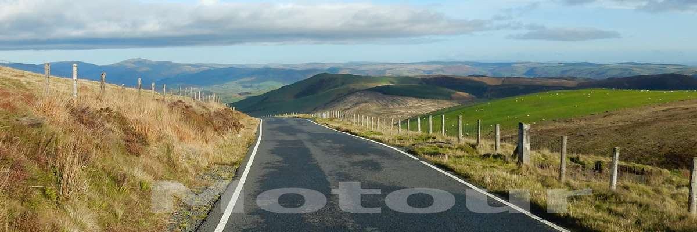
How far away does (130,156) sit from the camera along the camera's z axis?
1012 cm

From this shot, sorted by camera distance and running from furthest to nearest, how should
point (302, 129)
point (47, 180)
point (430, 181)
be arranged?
point (302, 129) → point (430, 181) → point (47, 180)

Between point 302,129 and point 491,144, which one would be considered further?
point 302,129

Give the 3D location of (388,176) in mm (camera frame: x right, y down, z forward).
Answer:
(915, 1375, 11570)

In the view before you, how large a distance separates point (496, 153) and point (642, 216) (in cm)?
868

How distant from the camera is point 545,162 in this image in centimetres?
2005

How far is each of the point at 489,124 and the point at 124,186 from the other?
50622 mm

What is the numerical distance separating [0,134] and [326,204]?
482cm

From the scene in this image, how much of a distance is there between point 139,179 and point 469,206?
5.65m

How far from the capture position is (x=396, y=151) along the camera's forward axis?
58.5 ft

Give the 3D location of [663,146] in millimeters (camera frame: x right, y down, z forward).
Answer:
(16795, 1625, 27219)

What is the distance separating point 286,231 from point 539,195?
15.9ft

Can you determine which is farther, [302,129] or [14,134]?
[302,129]

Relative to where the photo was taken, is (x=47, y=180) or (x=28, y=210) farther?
(x=47, y=180)

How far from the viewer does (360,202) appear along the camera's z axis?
8.64 m

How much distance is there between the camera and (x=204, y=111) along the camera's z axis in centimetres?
2991

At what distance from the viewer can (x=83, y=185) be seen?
702 cm

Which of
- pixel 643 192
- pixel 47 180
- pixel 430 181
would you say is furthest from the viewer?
pixel 643 192

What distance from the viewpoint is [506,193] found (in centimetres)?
948

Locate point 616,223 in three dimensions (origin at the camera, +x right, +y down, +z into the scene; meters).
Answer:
(3.69, 1.49, 7.04)

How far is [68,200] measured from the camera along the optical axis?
6566mm

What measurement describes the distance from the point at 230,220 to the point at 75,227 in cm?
203

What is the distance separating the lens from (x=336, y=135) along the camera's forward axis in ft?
91.2
